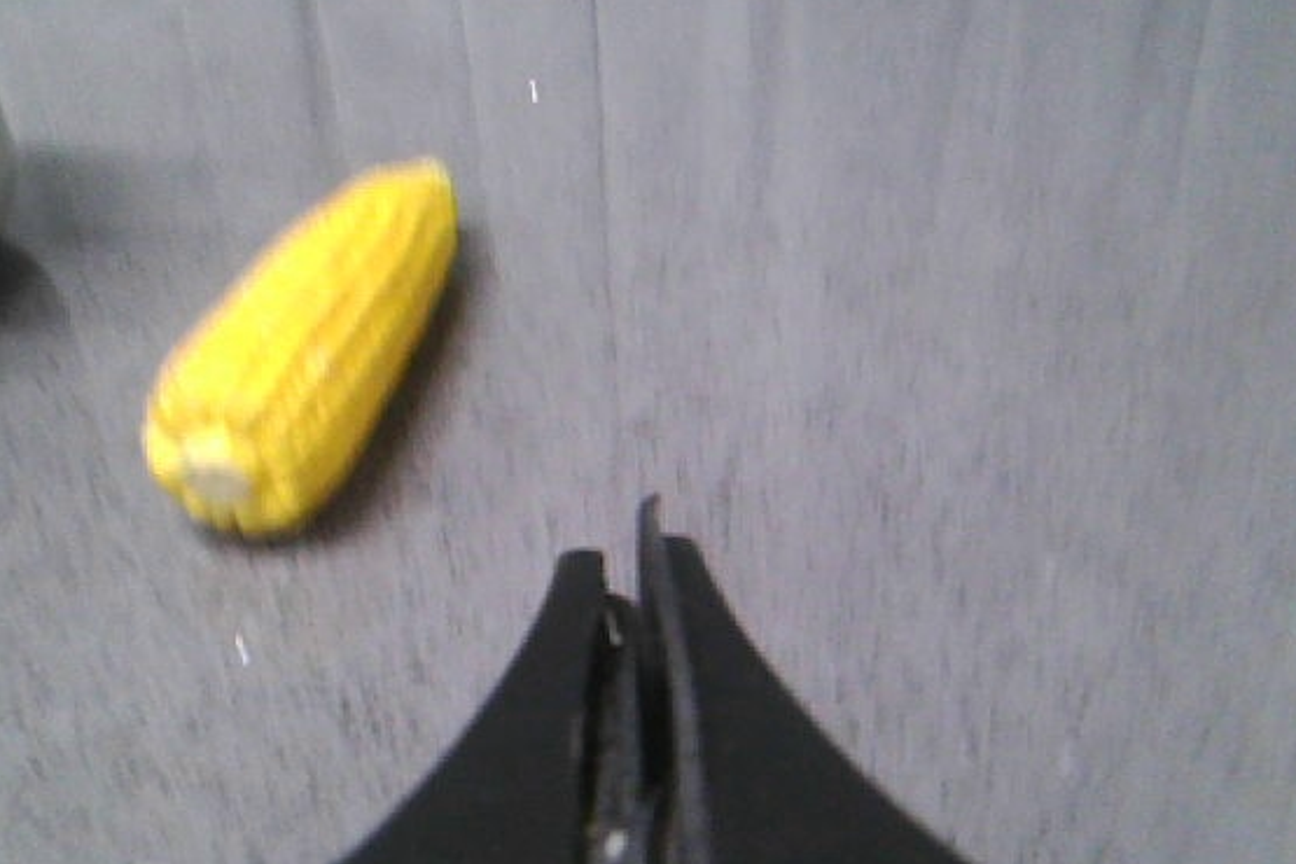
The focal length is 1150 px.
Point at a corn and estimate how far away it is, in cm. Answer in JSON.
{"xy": [267, 405], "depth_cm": 27.6}
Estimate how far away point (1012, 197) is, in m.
0.457
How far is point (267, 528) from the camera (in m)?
0.299
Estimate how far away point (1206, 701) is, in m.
0.238
